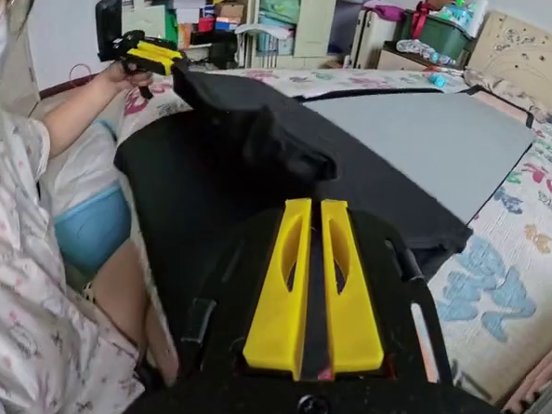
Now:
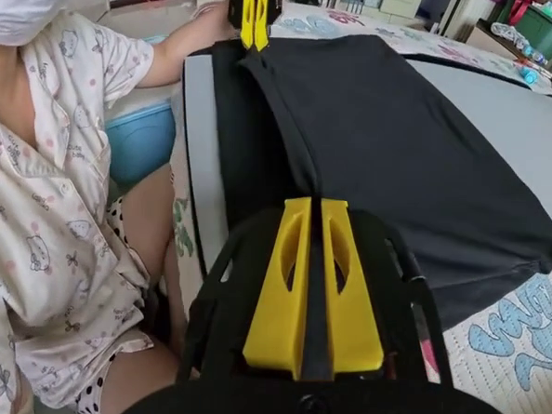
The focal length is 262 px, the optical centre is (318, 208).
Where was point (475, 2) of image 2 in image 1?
[377, 27]
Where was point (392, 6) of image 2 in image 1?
[304, 50]
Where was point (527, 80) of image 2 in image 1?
[438, 84]
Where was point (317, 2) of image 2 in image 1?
[234, 62]
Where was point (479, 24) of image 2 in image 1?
[386, 46]
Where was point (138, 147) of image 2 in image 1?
[96, 232]
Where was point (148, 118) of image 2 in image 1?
[99, 203]
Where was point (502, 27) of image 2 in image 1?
[407, 43]
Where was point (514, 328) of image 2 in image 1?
[471, 294]
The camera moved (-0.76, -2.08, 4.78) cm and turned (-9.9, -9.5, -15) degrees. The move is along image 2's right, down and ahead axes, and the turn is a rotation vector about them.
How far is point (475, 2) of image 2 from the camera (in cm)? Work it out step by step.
Same point in image 1: (377, 27)
Lens distortion: too large to triangulate
Depth by eye ≈ 148.1 cm
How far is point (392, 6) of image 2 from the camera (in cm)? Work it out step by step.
Same point in image 1: (304, 50)
Lens distortion: too large to triangulate
Depth by eye ≈ 203.7 cm
